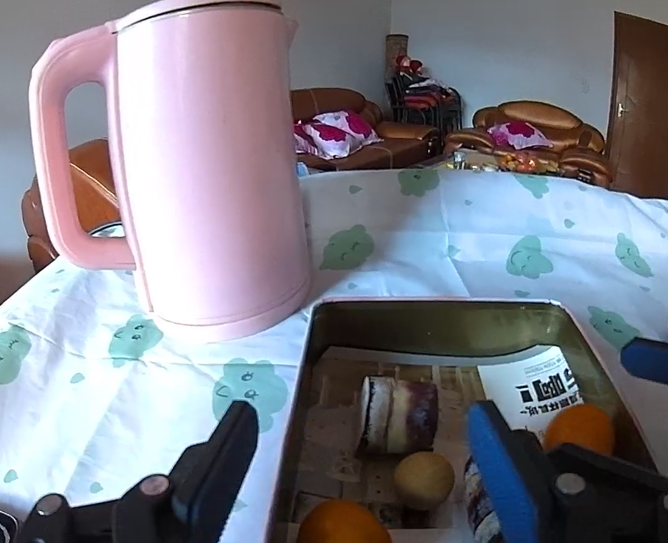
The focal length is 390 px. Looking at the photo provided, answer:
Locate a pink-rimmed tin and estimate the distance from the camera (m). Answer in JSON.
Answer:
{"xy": [436, 307], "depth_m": 0.215}

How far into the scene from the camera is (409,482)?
0.135 m

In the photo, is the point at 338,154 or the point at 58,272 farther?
the point at 338,154

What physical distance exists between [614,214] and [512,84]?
4084mm

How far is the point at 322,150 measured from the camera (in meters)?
2.538

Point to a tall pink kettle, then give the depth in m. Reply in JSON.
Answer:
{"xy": [207, 170], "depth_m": 0.221}

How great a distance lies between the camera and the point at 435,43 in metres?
3.854

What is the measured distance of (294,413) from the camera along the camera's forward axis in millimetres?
149

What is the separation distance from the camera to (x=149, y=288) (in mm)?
262

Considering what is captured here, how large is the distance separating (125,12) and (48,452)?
2.614 metres

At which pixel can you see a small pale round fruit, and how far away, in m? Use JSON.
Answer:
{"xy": [424, 479], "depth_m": 0.134}

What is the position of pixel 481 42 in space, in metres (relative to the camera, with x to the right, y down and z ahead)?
(1.562, -2.591, 3.558)

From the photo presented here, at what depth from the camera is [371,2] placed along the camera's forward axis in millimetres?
3632

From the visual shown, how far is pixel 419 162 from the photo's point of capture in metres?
3.051

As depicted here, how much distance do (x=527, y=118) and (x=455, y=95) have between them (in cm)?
88.3

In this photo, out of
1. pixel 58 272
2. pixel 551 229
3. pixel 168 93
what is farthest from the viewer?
pixel 551 229

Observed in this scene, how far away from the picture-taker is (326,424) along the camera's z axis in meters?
0.191

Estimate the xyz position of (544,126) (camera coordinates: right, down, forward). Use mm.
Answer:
(2003, -1461, 3194)

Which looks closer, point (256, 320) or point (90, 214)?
point (256, 320)

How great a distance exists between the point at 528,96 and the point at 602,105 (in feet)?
2.720
